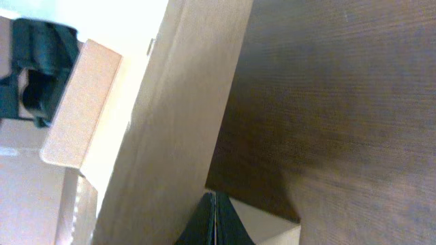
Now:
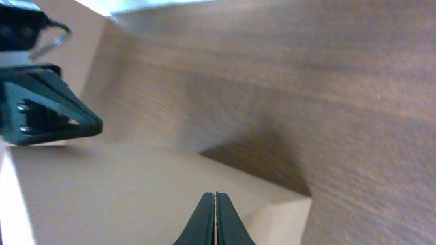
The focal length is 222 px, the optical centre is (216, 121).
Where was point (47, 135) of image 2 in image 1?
moved
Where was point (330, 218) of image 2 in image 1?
[309, 206]
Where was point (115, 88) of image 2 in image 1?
hidden
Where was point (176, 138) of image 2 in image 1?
hidden
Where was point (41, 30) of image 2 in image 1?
moved
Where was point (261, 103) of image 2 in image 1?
hidden
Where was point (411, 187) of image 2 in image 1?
[414, 134]
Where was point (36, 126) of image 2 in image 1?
moved
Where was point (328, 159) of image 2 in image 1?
[293, 124]
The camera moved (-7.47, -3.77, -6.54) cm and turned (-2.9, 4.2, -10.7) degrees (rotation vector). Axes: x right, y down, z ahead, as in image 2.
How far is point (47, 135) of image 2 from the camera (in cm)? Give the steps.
Match in image 1: it moved, so can't triangulate
Estimated depth ~ 20.3 cm
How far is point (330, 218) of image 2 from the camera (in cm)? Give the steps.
Match in image 1: (309, 206)
Lens distortion: small
Without the rotation = (309, 206) rotated by (2.9, -4.2, 10.7) degrees = (274, 205)
Shift in x = 274 - 330 = -56 px
Pixels from centre = 274 - 216 = 58 px
Depth = (focal length * move right - pixels from centre * move ahead) / shift = (222 * (-7.47) - 58 * (-6.54)) / (-56) = (-1658.34 - (-379.32)) / (-56) = -1279.02 / (-56) = 22.8 cm
